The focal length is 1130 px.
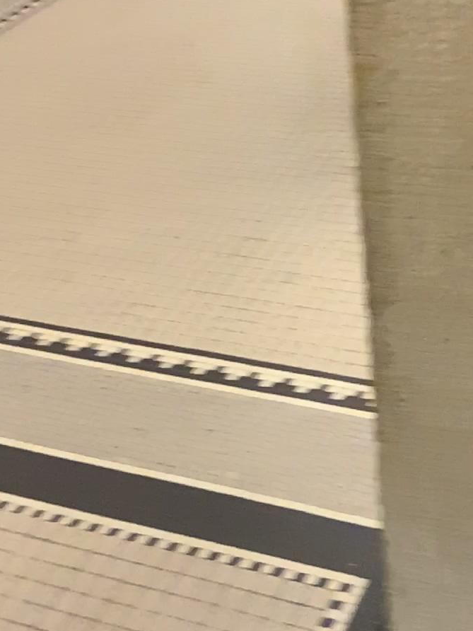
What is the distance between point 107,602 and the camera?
6.16 feet

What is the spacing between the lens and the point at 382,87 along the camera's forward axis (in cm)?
77

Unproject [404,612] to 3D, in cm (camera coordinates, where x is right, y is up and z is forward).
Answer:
(16, -28, 107)

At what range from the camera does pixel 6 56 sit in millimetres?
4241

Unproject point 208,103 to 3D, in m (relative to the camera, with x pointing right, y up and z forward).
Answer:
(-0.09, 0.68, 3.64)

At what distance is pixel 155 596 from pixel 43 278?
1.15 m

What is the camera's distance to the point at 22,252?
9.68ft

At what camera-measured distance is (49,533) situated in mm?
2035

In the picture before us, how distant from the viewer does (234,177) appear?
317 centimetres

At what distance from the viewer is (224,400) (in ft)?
7.59

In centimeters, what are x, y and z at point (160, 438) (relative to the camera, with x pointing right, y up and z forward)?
(-15, -24, 224)

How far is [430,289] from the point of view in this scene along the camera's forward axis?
0.85 meters

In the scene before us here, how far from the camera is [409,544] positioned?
1.01 metres
